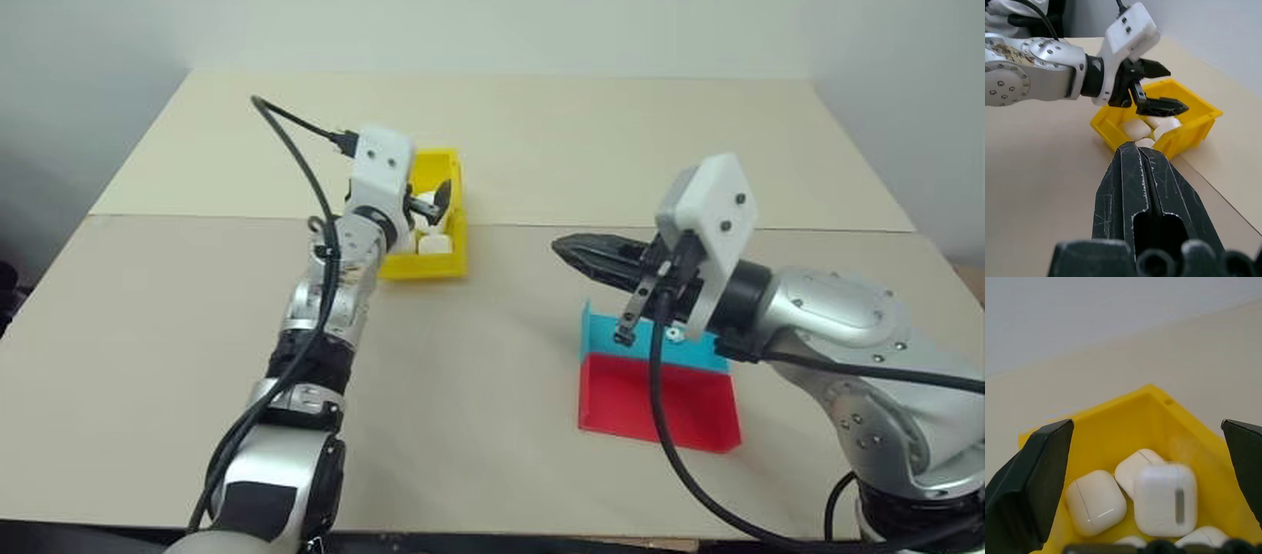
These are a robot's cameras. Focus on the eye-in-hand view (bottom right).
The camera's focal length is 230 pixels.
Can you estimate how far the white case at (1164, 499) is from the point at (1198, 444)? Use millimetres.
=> 47 mm.
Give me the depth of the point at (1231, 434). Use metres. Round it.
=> 0.10 m.
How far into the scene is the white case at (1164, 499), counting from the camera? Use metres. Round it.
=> 0.16 m.
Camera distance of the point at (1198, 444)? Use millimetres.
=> 154 mm.
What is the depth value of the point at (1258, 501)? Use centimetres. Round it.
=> 8 cm.
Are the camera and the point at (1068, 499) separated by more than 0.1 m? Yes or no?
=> Yes.
